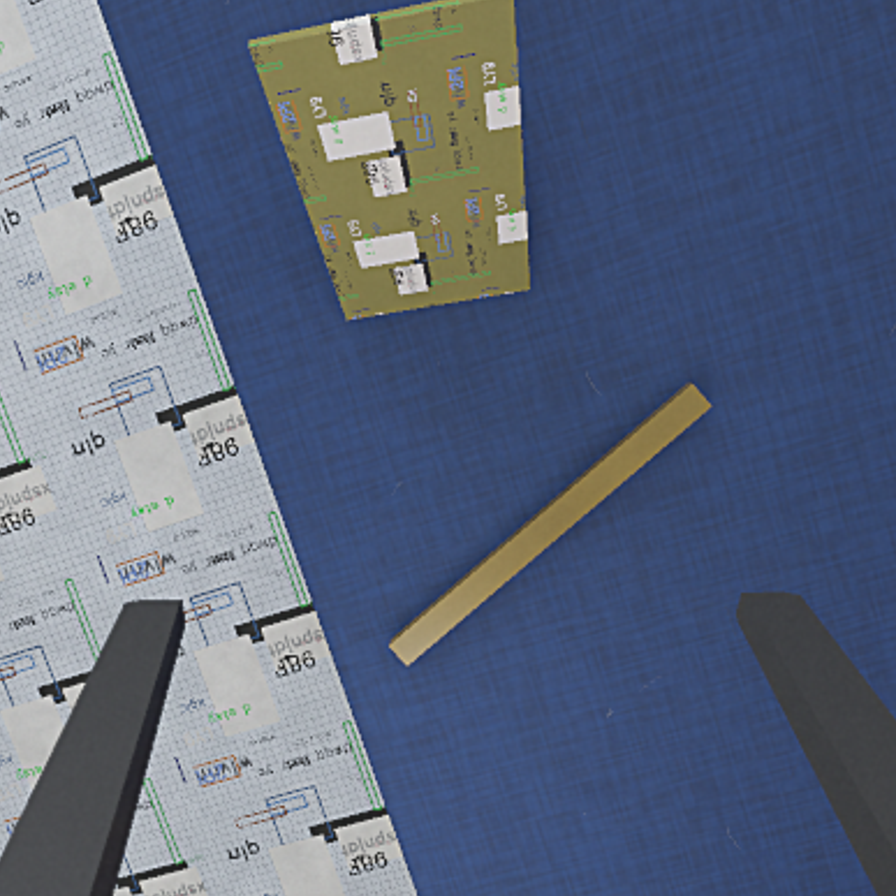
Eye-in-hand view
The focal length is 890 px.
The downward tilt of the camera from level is 84 deg.
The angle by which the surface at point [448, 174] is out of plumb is 34 deg.
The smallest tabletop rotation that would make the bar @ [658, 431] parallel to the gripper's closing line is 42 deg.
